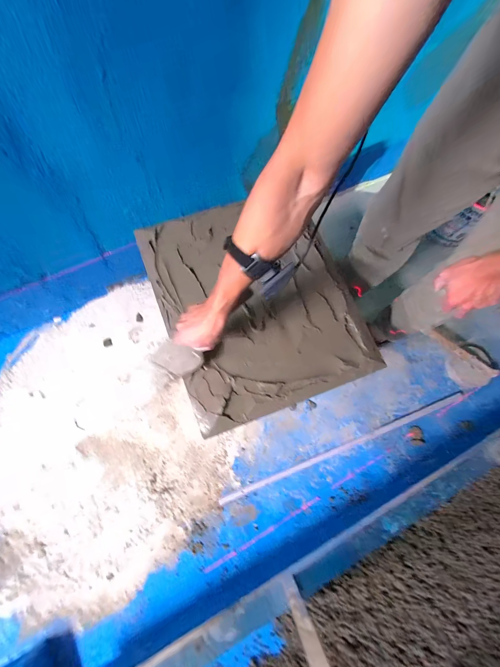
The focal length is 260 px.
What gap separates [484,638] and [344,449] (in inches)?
21.08

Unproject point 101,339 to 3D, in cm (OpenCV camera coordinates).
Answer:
(-58.9, 2.8, 97.7)

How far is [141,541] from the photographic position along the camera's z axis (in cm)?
80.8

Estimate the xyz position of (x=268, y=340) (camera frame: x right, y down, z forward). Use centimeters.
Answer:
(4.2, 2.1, 66.8)

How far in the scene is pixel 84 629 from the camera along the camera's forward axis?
2.331 feet

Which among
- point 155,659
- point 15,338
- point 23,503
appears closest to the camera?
point 155,659

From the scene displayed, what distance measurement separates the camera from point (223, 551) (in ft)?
2.69

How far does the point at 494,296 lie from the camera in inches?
21.17

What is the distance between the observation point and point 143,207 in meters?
0.81

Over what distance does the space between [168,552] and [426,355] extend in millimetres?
1212

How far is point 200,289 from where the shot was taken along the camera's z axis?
0.69 meters

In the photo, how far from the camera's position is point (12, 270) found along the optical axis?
0.74 m

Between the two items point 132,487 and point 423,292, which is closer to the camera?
point 423,292

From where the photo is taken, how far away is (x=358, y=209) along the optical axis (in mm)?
1221

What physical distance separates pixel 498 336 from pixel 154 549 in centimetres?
156.2

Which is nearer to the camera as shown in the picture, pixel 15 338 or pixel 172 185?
pixel 172 185

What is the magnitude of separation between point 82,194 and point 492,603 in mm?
1560

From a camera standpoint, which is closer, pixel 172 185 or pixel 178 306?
pixel 178 306

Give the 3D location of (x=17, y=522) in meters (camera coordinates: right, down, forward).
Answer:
(-0.796, 0.646, 0.788)

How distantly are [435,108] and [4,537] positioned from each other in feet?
5.33

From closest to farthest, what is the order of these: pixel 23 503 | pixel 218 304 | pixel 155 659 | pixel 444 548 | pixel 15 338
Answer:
pixel 218 304 → pixel 155 659 → pixel 444 548 → pixel 23 503 → pixel 15 338

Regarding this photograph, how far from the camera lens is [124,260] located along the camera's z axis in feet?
3.02

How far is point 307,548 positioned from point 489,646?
472 millimetres
